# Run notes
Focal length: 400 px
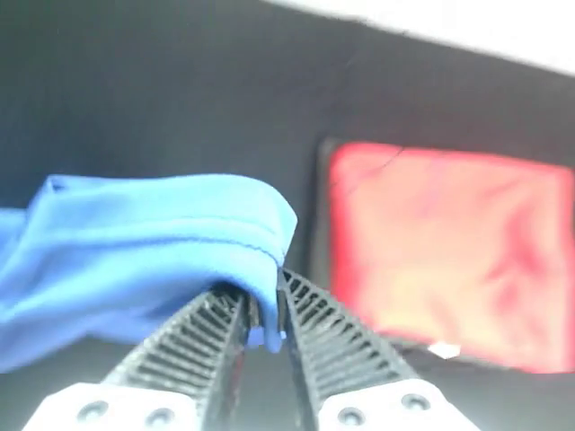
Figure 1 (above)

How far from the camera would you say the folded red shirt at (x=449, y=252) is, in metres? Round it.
Close to 0.29 metres.
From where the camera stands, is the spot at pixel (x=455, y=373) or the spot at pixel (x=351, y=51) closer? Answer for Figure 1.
Looks like the spot at pixel (x=455, y=373).
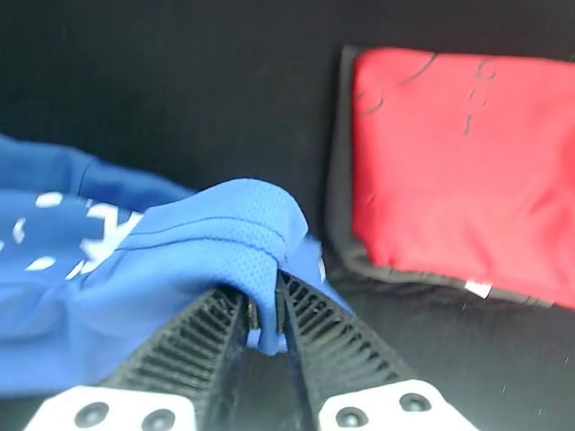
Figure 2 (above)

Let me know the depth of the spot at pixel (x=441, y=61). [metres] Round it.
Somewhere near 0.24 metres.
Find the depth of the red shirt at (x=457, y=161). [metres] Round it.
0.23 metres, roughly.
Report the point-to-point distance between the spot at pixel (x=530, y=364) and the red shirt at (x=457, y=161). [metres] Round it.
It comes to 0.15 metres.
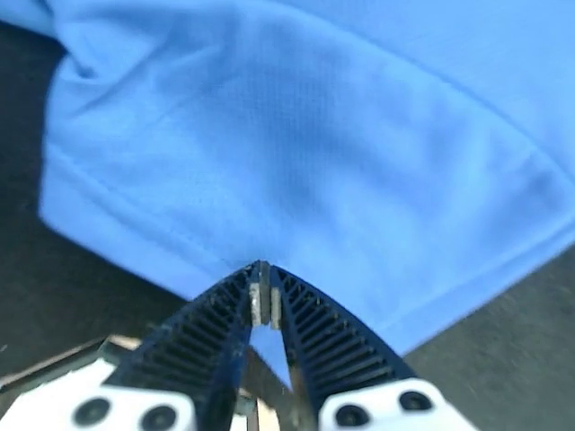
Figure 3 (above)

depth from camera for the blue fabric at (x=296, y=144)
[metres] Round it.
0.12 metres, roughly.
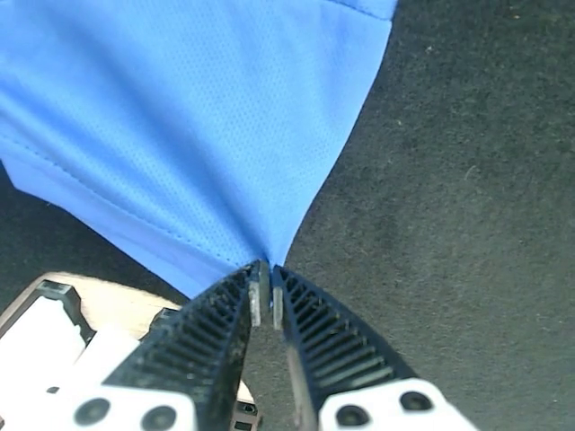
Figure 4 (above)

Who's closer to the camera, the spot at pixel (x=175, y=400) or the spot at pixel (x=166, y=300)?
The nearer one is the spot at pixel (x=175, y=400).
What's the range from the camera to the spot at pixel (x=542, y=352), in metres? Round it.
Looks like 0.18 metres.
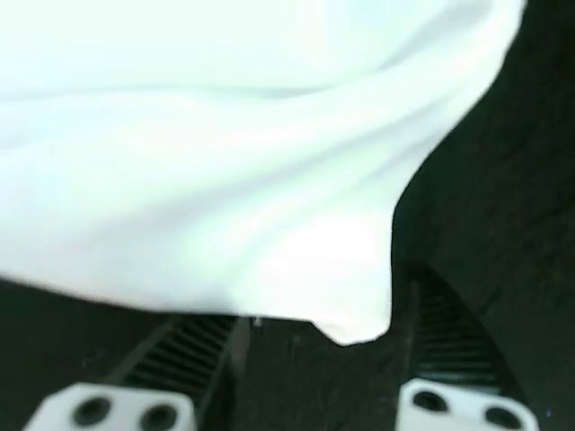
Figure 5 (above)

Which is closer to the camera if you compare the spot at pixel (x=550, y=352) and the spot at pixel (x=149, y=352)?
That would be the spot at pixel (x=149, y=352).
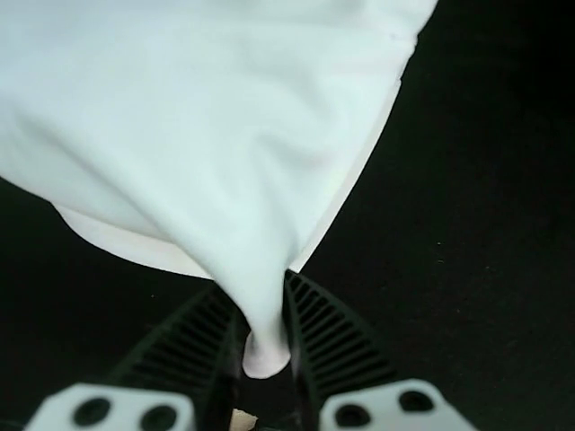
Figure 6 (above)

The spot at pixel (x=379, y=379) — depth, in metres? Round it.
About 0.08 metres.
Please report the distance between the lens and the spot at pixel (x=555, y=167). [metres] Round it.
It's 0.15 metres away.
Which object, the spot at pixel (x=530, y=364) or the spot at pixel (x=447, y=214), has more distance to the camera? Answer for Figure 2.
The spot at pixel (x=530, y=364) is farther.
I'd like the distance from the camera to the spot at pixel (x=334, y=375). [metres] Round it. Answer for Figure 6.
0.09 metres or so.
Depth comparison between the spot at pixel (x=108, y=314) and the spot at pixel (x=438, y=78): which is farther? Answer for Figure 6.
The spot at pixel (x=108, y=314).
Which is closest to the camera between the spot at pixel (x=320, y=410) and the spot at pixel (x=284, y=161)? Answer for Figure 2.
The spot at pixel (x=320, y=410), it seems.
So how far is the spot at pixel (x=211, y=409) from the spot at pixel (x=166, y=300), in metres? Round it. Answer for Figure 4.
Around 0.11 metres, point to point.
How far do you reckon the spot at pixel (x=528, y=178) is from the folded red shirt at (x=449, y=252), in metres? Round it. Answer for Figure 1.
Best guess: 0.09 metres.
